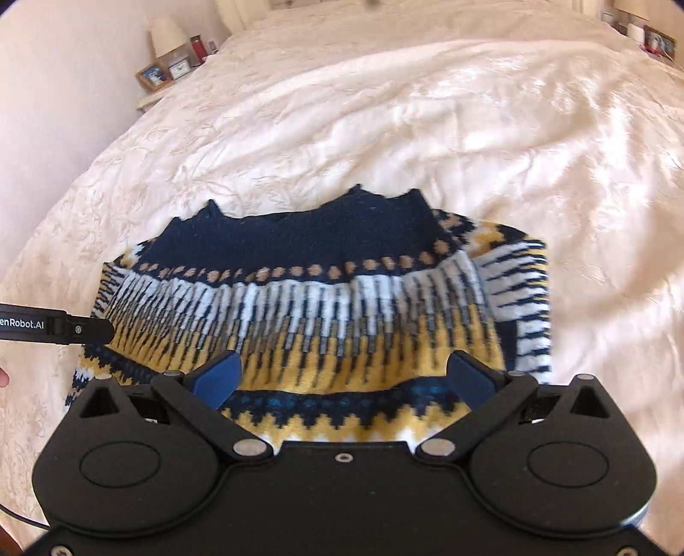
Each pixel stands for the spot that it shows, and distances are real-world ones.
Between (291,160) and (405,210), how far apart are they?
0.169 meters

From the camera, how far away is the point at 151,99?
1.300m

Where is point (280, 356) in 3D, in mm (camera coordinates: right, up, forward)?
(-46, -55, 218)

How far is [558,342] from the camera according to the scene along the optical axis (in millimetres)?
185

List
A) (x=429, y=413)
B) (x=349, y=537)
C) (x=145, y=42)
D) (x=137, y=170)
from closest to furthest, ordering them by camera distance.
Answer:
(x=349, y=537) < (x=429, y=413) < (x=137, y=170) < (x=145, y=42)

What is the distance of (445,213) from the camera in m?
0.265

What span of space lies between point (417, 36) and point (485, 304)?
0.803 meters

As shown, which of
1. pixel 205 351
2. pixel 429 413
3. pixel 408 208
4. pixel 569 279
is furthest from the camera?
pixel 408 208

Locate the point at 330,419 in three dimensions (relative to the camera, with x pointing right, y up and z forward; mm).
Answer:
(-9, -87, 185)

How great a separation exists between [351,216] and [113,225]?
0.377 metres

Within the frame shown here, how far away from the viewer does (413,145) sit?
321mm

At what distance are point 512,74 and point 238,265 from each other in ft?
1.845

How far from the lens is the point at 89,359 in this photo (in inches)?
10.06

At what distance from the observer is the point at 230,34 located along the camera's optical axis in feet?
4.289

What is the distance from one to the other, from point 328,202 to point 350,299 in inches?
4.75

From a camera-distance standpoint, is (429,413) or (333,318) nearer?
(429,413)

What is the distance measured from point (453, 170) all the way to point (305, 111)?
0.273 metres

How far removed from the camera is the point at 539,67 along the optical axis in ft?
1.473

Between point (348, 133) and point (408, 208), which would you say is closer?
point (408, 208)

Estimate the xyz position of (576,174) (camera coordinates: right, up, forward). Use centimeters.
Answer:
(23.8, 10.7, 25.3)

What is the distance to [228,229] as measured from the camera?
0.321 m

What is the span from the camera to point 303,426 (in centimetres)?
18.6

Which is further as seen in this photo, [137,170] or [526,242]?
[137,170]
